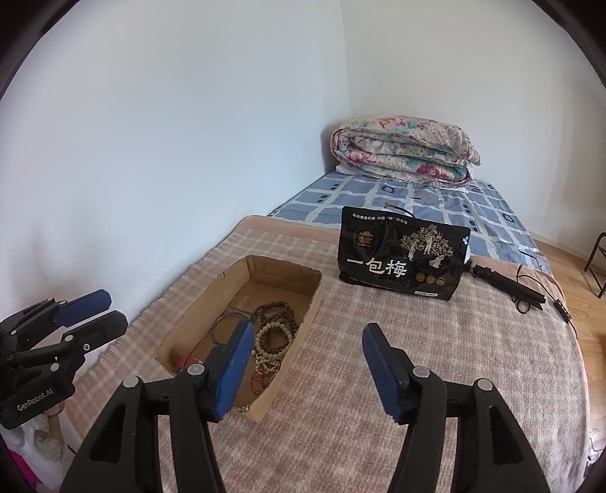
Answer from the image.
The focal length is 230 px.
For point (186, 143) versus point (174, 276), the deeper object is point (174, 276).
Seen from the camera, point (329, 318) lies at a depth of 38.5 centimeters.
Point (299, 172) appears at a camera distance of 93.0 centimeters.
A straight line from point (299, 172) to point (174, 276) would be 66.6 centimeters long.
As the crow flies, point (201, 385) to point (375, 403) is 26.7 centimeters.
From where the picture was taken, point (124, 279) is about 36.5 centimeters away.
